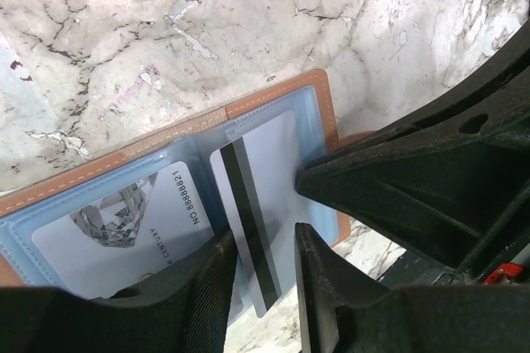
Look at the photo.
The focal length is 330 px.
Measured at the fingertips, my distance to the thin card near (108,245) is 6.3 cm.
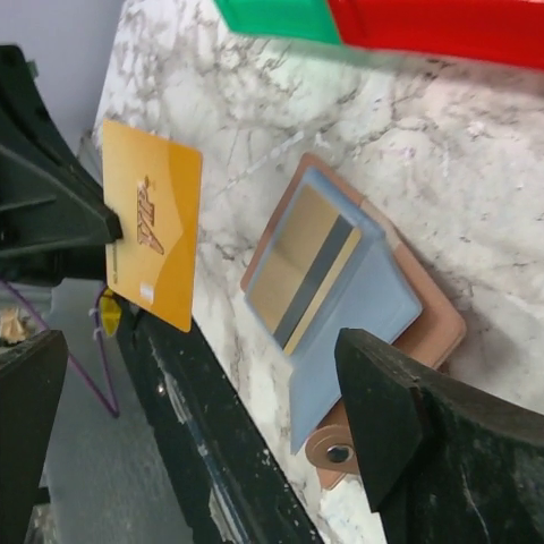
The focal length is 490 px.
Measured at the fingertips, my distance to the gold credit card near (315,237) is 13.5 cm.
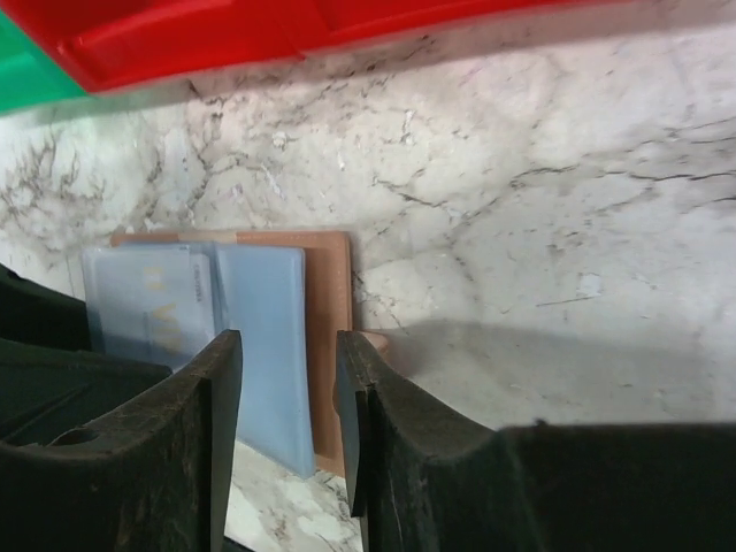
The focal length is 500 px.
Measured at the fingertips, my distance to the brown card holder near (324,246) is 6.2 cm.
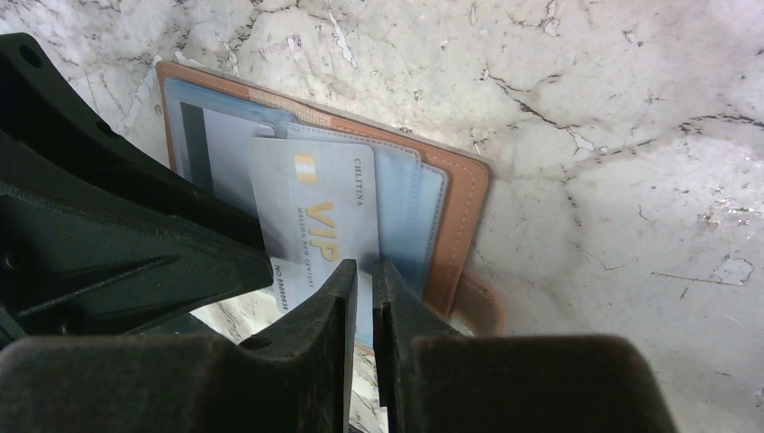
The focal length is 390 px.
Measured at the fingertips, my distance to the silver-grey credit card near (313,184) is 3.8 cm.
